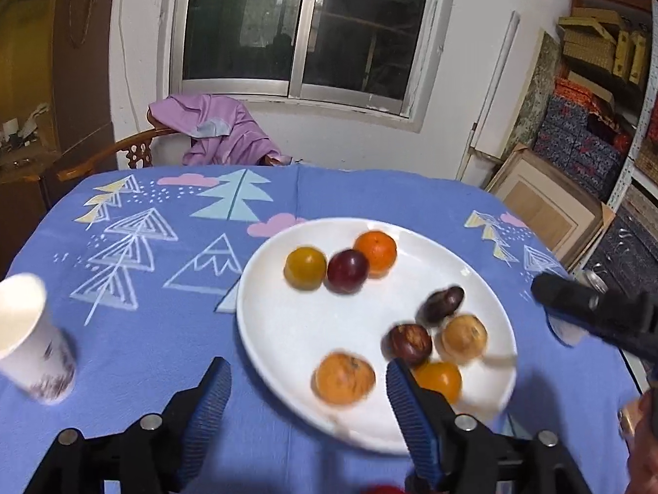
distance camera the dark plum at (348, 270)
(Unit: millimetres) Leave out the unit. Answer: 272
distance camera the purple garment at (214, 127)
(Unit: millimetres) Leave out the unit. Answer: 840
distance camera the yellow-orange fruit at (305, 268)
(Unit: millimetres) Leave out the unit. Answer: 268
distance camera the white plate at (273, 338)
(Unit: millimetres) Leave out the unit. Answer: 235
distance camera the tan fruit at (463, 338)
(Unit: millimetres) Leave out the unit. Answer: 227
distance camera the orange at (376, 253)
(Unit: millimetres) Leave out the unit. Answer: 293
